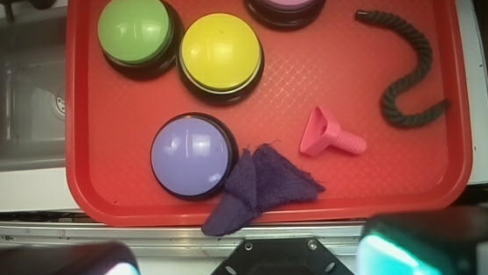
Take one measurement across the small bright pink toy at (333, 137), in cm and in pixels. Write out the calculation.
True size ≈ 6.2 cm
Endpoints: (305, 128), (366, 149)
Size in pixels = √((366 - 305)² + (149 - 128)²) = 65 px
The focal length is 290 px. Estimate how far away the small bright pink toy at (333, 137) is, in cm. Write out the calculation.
Distance = focal length × true size / size in pixels = 290 × 6.2 / 65 = 27.7 cm
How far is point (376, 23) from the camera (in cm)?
29.8
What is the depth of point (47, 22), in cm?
29.7
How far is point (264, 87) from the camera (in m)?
0.29
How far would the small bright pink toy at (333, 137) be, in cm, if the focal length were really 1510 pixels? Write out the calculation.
Distance = focal length × true size / size in pixels = 1510 × 6.2 / 65 = 144.0 cm
